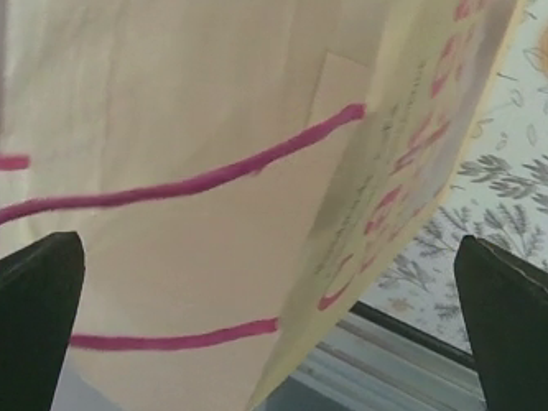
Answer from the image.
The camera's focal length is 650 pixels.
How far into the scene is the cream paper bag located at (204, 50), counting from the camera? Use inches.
12.7
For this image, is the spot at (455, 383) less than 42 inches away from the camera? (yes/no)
Yes.
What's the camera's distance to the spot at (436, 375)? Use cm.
49.3
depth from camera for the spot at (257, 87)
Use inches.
15.1
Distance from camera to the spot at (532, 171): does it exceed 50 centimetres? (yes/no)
No.
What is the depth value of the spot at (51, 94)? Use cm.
23.5
